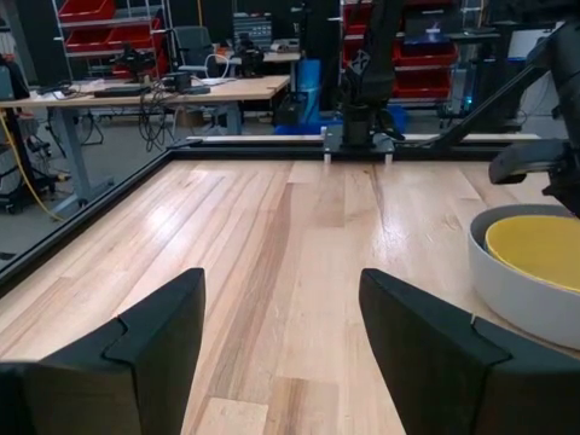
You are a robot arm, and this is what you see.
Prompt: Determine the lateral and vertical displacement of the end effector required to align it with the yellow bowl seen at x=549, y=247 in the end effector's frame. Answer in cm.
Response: 26.5 right, 8.9 down

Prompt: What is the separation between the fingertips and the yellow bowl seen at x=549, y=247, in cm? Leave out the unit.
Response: 36.4

